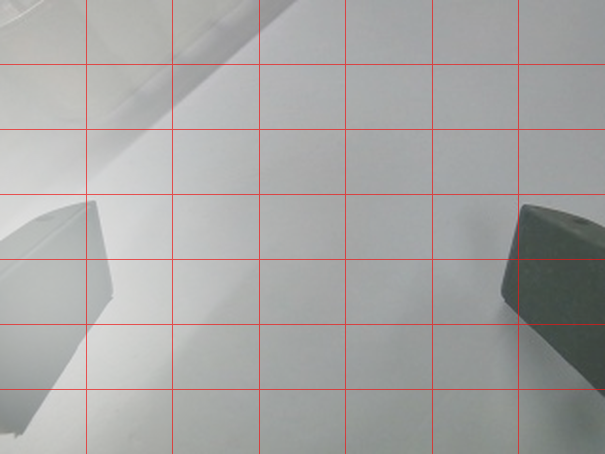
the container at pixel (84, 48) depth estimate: 14.9 cm
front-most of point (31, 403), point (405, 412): point (31, 403)
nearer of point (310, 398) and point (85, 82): point (310, 398)
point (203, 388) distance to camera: 11.3 cm
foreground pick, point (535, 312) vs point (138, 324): point (535, 312)
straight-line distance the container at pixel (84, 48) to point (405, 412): 16.3 cm
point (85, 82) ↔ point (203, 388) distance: 12.7 cm
